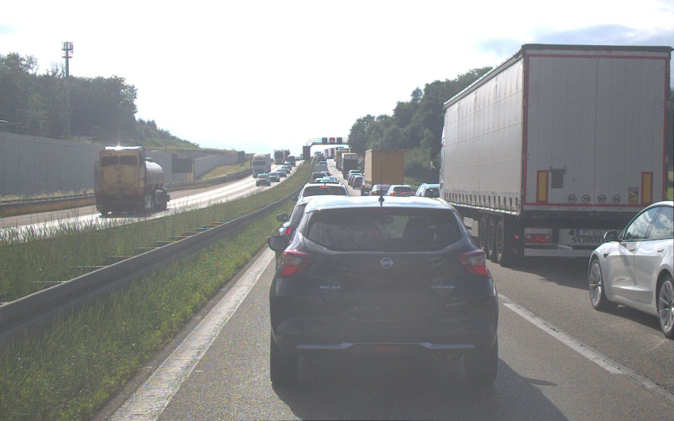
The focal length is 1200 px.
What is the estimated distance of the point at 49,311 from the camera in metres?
9.14

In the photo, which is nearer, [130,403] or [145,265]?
[130,403]

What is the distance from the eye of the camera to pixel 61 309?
973cm

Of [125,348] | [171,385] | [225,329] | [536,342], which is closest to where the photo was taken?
[171,385]

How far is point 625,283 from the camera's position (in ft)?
47.3

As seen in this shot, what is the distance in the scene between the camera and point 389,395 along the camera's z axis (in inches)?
350

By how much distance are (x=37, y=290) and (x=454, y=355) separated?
344 centimetres

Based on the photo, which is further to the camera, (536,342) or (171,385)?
(536,342)

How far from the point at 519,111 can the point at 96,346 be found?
13.6 metres

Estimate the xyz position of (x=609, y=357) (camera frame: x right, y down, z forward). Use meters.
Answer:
(2.55, 1.39, 11.15)

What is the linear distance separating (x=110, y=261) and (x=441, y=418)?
5161mm

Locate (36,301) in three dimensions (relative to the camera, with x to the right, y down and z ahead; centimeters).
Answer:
(-213, 68, 859)

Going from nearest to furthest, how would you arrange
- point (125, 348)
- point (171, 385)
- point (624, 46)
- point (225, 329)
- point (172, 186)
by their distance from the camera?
point (171, 385), point (125, 348), point (225, 329), point (624, 46), point (172, 186)

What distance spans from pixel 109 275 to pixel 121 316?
1.35 metres

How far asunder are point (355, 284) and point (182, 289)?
20.3 ft

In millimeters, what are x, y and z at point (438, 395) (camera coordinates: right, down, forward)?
(769, 1396, 8910)

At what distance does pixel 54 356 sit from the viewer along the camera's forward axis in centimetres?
888

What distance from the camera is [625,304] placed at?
14.6 meters

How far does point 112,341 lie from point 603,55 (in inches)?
535

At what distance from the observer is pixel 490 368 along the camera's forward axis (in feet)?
29.5

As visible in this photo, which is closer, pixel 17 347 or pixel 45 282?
pixel 17 347

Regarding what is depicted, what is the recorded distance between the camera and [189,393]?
892 centimetres

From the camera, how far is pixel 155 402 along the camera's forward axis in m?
8.59
